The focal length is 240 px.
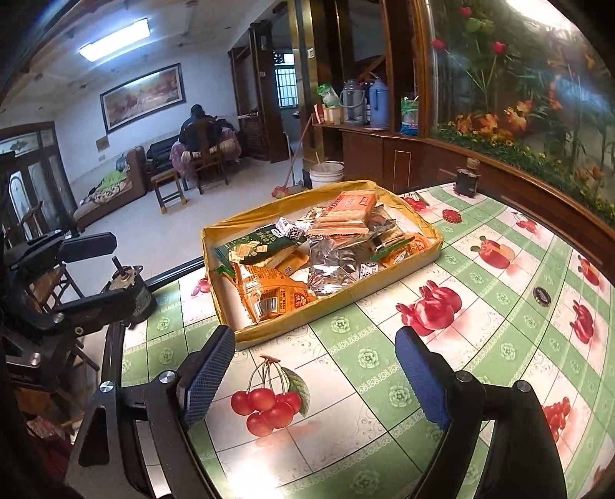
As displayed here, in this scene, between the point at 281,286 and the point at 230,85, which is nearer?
the point at 281,286

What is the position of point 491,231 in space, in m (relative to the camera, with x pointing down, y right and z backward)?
(-0.062, 0.331, -0.348)

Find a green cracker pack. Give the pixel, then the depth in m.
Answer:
(261, 245), 0.266 m

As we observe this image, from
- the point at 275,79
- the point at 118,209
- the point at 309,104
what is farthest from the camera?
the point at 118,209

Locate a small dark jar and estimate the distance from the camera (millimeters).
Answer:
[467, 180], 450 millimeters

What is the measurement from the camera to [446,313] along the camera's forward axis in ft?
0.764

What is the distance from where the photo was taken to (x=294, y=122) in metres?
3.678

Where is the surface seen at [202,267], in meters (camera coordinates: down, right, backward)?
(0.004, -0.165, -0.327)

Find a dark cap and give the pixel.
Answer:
[542, 295]

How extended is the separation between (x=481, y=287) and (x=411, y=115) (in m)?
1.348

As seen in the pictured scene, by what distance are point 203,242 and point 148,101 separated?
17.210 feet

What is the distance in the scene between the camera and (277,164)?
3.431 m

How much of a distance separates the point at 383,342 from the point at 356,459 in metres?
0.116

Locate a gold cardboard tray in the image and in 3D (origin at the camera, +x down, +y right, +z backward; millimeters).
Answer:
(345,298), at (35, 33, -242)

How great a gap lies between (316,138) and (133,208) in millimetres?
3135

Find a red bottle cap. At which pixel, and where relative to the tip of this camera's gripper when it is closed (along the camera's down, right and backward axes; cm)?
[451,216], offset (-12.4, 25.2, -24.6)

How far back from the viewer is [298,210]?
37.2cm

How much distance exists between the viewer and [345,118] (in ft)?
4.924

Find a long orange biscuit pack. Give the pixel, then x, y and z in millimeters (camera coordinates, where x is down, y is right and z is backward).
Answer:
(348, 211), at (-62, 40, -271)

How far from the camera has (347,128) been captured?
144.4cm

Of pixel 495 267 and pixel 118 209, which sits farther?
pixel 118 209

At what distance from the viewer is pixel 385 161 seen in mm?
1336

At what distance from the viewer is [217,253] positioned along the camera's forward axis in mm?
257
